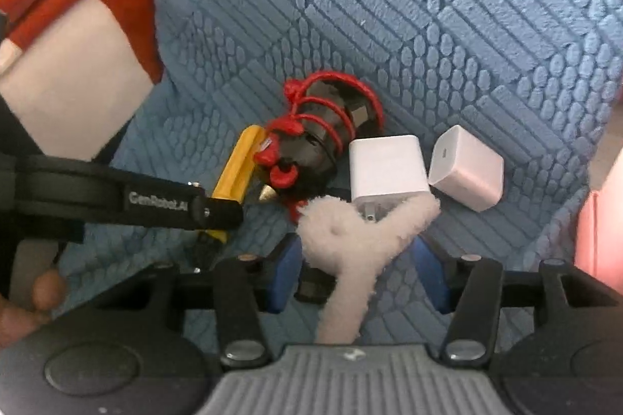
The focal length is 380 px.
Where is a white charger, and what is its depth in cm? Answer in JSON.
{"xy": [467, 171], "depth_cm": 21.6}
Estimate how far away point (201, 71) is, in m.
0.280
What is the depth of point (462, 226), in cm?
22.6
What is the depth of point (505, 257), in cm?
20.5
